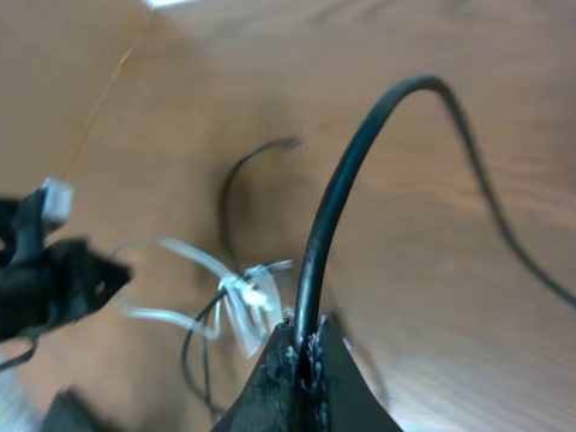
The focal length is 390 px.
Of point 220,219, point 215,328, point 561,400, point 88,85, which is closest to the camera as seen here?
point 561,400

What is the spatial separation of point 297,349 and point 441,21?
483 millimetres

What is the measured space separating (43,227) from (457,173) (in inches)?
15.20

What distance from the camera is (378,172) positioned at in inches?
16.74

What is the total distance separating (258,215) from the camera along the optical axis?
49.9 centimetres

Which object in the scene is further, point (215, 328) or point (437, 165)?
point (215, 328)

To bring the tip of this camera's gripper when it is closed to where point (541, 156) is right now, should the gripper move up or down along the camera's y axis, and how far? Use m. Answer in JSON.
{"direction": "up", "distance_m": 0.087}

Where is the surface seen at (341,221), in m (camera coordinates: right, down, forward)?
(0.059, 0.006, 0.428)

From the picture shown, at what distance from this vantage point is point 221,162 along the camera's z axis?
575mm

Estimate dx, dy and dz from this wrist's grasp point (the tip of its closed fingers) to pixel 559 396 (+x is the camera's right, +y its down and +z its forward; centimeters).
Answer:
(19.6, 9.7, 18.2)

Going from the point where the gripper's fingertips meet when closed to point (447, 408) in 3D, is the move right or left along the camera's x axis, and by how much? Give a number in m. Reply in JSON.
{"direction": "right", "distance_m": 0.128}

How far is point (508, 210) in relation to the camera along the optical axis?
33.9cm

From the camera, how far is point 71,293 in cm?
33.0

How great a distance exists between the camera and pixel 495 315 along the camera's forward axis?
317 mm

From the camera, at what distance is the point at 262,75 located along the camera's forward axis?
597mm

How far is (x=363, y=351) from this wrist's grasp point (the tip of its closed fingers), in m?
0.295

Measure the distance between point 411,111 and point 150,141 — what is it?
1.540 feet

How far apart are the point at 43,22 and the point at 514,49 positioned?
832 millimetres

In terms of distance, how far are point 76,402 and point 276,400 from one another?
2.019ft

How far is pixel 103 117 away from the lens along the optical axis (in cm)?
84.2

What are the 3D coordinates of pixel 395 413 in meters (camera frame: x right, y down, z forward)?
(0.093, 0.170, 0.332)

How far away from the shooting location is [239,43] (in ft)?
2.171

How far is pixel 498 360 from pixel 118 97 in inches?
32.95

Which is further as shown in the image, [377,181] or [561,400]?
[377,181]

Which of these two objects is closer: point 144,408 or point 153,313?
point 144,408

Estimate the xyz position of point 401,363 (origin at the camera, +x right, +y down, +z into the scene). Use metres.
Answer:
(0.101, 0.131, 0.344)

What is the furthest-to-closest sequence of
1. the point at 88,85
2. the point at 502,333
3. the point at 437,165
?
1. the point at 88,85
2. the point at 437,165
3. the point at 502,333
